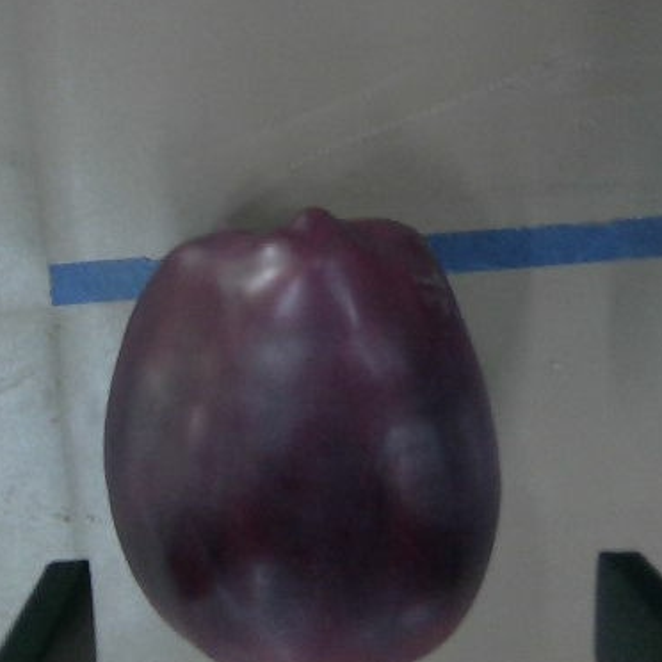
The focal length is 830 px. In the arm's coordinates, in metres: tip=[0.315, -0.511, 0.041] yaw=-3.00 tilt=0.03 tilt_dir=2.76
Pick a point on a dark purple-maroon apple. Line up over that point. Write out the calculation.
Dark purple-maroon apple: pixel (303, 463)
Where the gripper would land: (338, 573)
Gap right in the picture ≈ -0.006 m
Gap up in the picture ≈ 0.026 m
Picture right, in the arm's axes = (cos(yaw), sin(yaw)) = (cos(-3.00), sin(-3.00)) = (-0.990, -0.141)
Picture up, in the arm's axes = (-sin(yaw), cos(yaw)) = (0.141, -0.990)
Move = gap right × picture right + gap up × picture up = -0.006 × (-0.990, -0.141) + 0.026 × (0.141, -0.990) = (0.010, -0.025) m
Target = tip + move = (0.315, -0.511) + (0.010, -0.025) = (0.325, -0.536) m
Distance to move = √(0.010² + (-0.025)²) = 0.027 m
Already lined up (within 0.02 m)? 0.027 ≥ 0.02, so no
